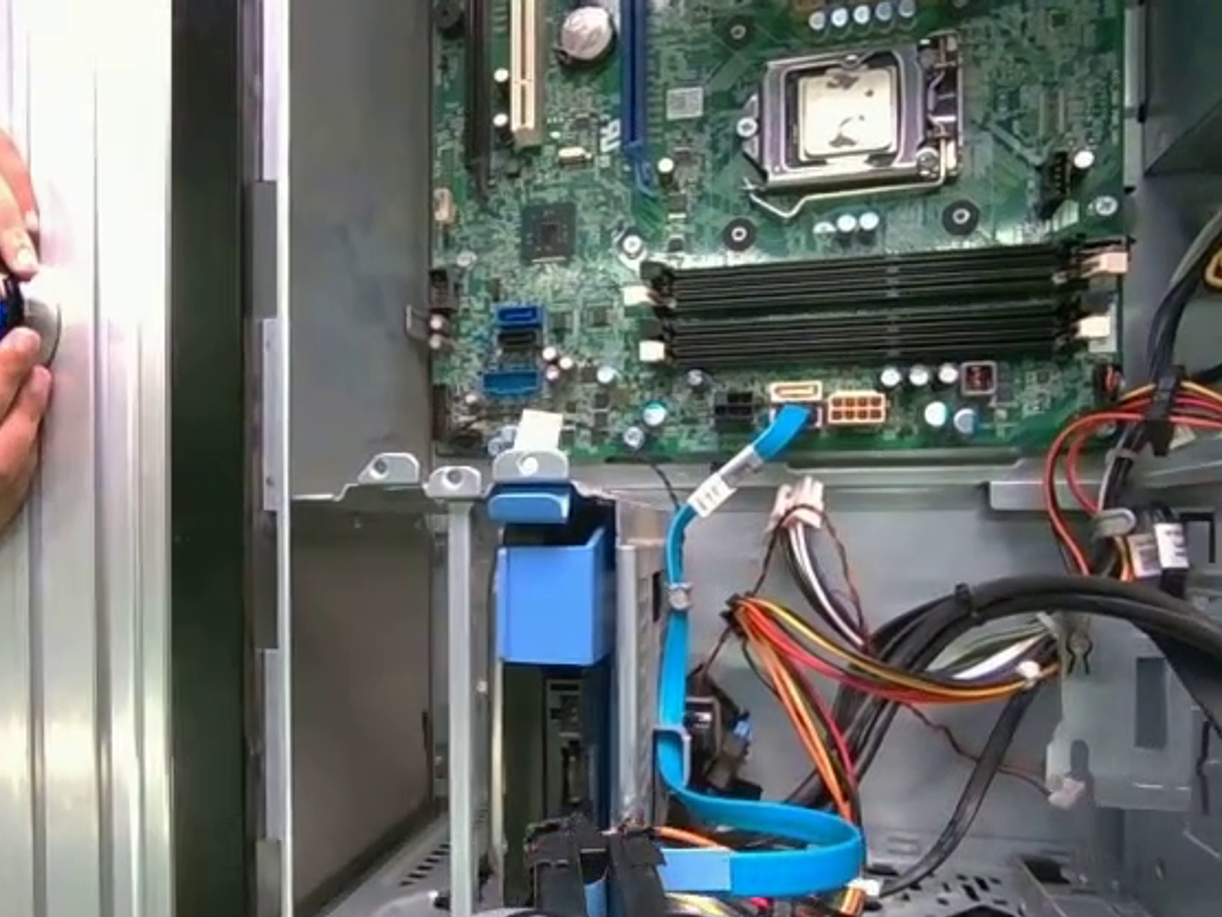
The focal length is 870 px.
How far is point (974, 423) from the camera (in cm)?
29.7
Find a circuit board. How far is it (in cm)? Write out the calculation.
Position in the image: (634, 174)
Edges: (434, 229), (1121, 229)
Apparent span = 1121 − 434 = 687 px
Actual span ≈ 24.8 cm
Depth = focal length × actual span ÷ apparent span = 870 × 24.8 ÷ 687 = 31.4 cm
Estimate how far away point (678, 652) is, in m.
0.269
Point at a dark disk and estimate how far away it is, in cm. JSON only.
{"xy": [959, 218], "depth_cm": 30.4}
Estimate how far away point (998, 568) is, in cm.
31.2
